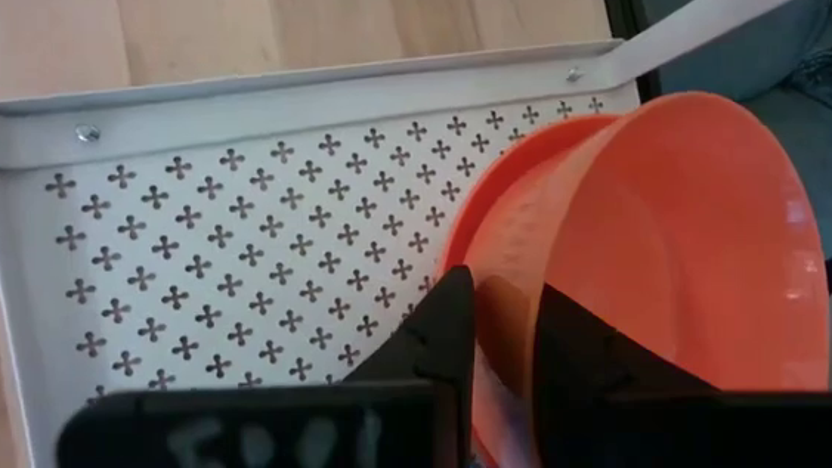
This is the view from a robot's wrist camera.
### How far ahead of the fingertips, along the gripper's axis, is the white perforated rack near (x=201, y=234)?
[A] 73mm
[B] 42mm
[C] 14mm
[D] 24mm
[B]

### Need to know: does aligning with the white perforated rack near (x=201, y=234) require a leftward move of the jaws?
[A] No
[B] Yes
[B]

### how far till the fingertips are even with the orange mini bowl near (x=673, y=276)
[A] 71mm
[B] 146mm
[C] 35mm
[C]

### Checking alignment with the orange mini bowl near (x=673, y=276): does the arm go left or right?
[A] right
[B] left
[A]

